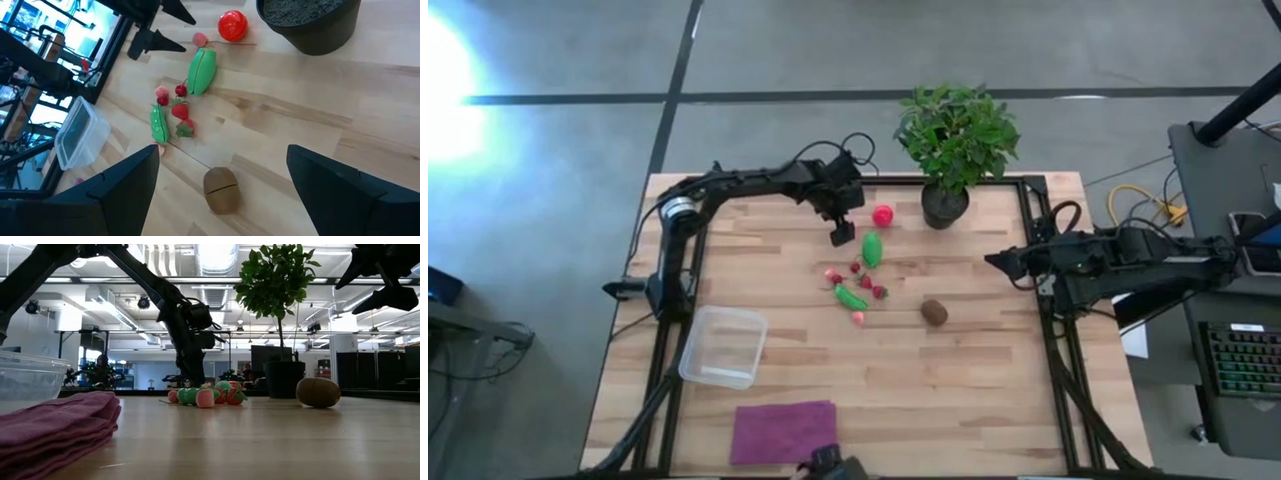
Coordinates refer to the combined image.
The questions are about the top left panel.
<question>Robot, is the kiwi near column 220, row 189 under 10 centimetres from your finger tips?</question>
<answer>No.</answer>
